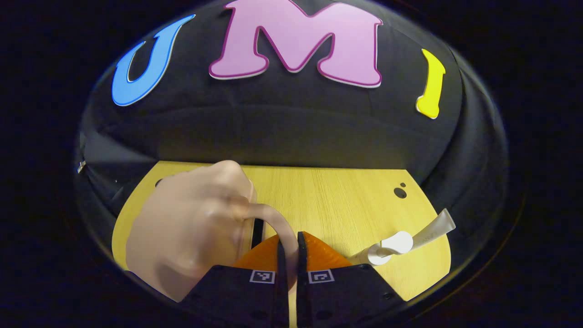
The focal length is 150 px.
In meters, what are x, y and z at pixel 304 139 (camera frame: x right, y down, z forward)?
(0.034, -0.083, 0.373)

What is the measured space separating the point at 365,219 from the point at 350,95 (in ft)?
1.175

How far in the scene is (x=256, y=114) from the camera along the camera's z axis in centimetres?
30.2

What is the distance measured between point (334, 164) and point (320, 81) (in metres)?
0.296

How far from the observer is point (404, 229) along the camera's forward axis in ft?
0.982

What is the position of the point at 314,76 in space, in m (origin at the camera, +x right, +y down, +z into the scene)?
(0.048, -0.208, 0.239)

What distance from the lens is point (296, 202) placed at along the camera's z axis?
0.381 metres

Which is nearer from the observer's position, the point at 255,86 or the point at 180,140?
the point at 255,86

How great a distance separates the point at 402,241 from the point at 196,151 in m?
0.541

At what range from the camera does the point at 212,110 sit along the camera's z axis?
10.96 inches

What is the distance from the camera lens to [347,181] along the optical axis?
45.1cm

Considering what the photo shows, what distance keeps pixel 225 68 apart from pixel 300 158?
34.4cm

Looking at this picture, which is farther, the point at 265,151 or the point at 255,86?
the point at 265,151

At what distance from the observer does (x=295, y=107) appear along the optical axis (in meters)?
0.295

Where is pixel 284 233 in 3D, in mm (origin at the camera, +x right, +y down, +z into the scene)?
(-5, 60, 106)

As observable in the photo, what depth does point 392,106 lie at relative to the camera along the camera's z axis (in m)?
0.284

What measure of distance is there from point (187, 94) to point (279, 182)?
374mm

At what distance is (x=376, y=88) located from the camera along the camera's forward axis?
0.829 feet

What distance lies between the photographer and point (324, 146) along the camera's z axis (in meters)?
0.395

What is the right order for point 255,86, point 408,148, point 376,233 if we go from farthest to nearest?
1. point 408,148
2. point 376,233
3. point 255,86

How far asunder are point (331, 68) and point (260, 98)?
0.547 ft

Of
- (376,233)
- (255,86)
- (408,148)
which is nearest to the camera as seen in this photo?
(255,86)
